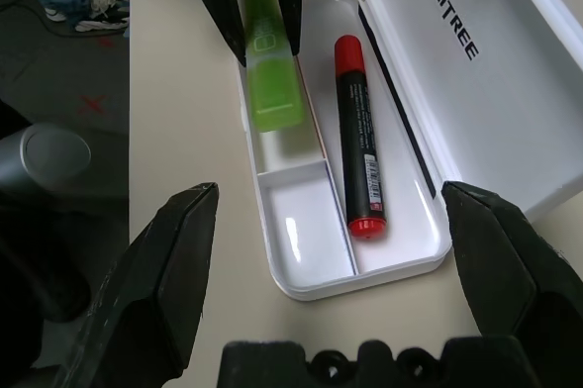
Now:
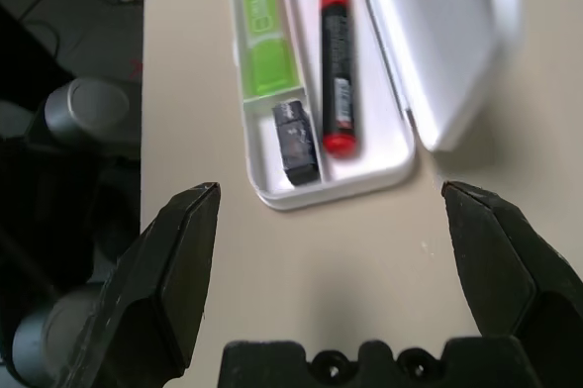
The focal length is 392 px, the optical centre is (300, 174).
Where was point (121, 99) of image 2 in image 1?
[83, 148]
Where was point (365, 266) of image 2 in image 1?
hidden
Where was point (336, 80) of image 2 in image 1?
[364, 156]
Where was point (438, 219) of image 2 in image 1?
hidden
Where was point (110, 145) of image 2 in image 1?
[67, 200]
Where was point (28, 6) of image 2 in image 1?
out of view
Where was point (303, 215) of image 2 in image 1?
[329, 308]
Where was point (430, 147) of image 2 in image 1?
hidden
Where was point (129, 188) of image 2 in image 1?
[69, 235]
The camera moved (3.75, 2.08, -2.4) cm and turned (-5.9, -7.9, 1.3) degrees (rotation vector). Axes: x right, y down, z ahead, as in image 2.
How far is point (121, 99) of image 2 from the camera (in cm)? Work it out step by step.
Match in image 1: (83, 148)
Lens distortion: small
With the camera's turn undone = (83, 148) rotated by (5.9, 7.9, -1.3) degrees = (146, 114)
Shift in x = 146 − 121 = 25 px
Pixels from centre = 146 − 300 = -154 px
Depth = (focal length × move right − pixels from centre × move ahead) / shift = (392 × 3.75 − (-154) × (-2.4)) / 25 = (1470 − 369.6) / 25 = 1100.4 / 25 = 44.0 cm
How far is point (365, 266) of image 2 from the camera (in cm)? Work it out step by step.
Match in image 1: hidden, so can't triangulate
Estimated depth ≈ 18.6 cm
